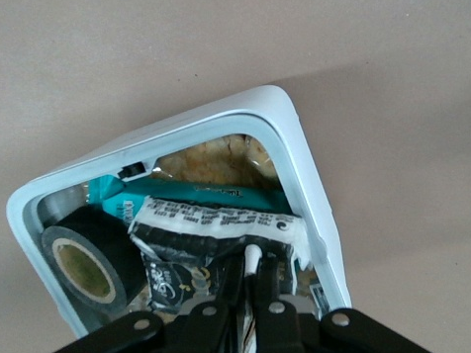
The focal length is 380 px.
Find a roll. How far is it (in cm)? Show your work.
Position in the image: (93, 258)
Edge pixels: (68, 216), (125, 307)
Span in the image = √((125 − 68)² + (307 − 216)²) = 107 px
True span ≈ 5.4 cm
Distance = focal length × true span ÷ span in the image = 380 × 5.4 ÷ 107 = 19.2 cm
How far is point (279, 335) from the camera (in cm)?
10.1
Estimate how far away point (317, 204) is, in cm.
20.5
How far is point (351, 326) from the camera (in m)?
0.10
